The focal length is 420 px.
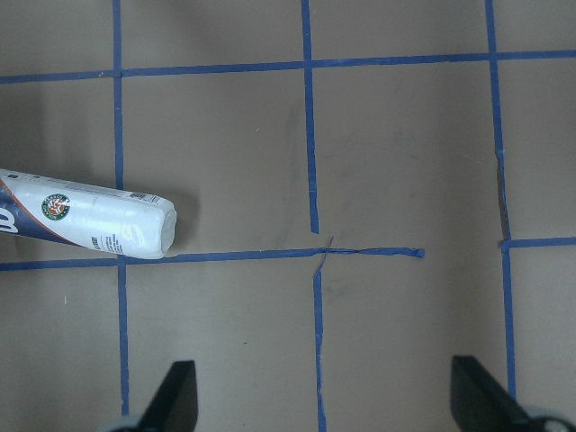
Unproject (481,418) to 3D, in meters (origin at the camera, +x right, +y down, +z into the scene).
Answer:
(0.057, 0.059, 0.123)

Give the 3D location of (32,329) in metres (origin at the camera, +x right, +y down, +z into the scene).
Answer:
(-0.320, 0.140, 0.520)

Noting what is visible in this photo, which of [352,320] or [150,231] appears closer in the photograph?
[150,231]

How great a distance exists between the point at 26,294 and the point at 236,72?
384 mm

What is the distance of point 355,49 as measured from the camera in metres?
0.529

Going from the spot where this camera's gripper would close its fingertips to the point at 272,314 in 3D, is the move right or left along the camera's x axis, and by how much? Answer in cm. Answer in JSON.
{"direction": "left", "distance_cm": 3.3}

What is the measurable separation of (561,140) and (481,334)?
26.3 centimetres

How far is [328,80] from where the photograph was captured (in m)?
0.528

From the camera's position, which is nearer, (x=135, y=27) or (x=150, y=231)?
(x=150, y=231)

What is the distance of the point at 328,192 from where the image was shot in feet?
1.719

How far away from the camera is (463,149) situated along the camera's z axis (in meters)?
0.525

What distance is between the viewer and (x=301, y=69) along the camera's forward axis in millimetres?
529

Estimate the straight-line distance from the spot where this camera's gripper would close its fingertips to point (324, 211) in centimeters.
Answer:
37.0

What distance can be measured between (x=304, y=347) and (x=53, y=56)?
487 millimetres

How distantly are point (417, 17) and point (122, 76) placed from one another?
381 millimetres

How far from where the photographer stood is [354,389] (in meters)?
0.516

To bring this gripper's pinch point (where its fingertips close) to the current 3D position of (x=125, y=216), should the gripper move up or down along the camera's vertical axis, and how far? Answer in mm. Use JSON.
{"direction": "up", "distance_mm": 59}

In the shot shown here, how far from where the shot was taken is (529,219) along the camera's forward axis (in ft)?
1.710

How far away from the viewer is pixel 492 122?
1.723ft

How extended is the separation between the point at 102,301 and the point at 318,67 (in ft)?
1.314

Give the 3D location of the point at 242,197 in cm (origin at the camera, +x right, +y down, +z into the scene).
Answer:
(-5.8, -2.5, 52.4)

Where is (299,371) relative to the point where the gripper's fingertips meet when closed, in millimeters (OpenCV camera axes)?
(0, 132, 356)

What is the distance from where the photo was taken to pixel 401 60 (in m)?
0.528

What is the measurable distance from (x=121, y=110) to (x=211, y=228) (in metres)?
0.188
